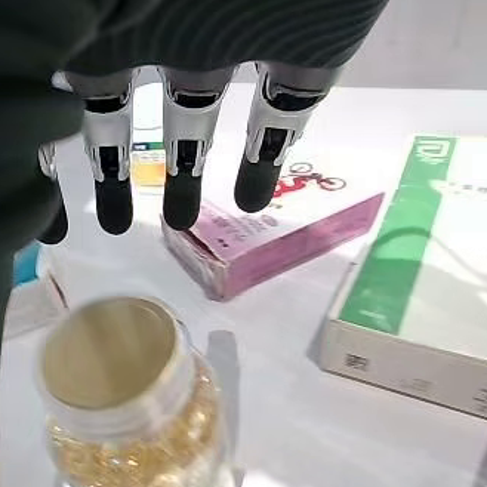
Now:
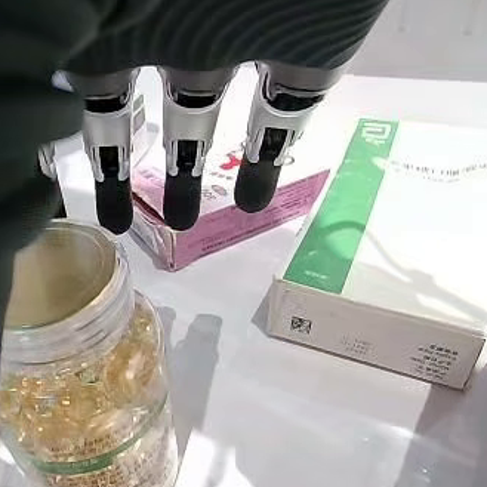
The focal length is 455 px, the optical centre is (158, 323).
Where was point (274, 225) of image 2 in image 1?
[326, 251]
